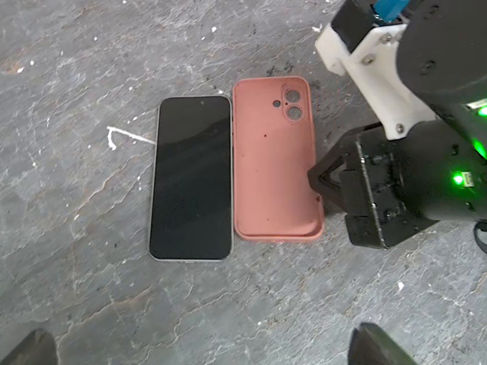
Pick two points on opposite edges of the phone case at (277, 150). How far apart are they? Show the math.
Actual size ≈ 15.3 cm
Endpoints: (277, 77), (279, 241)
Size in pixels = √((279 - 277)² + (241 - 77)²) = 164 px
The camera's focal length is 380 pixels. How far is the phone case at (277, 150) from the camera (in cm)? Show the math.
Depth = focal length · actual size / size in pixels = 380 · 15.3 / 164 = 35.5 cm
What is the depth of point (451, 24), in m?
0.149
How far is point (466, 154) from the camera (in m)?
0.195
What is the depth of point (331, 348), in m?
0.283
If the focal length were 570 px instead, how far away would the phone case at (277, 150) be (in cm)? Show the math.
Depth = focal length · actual size / size in pixels = 570 · 15.3 / 164 = 53.2 cm
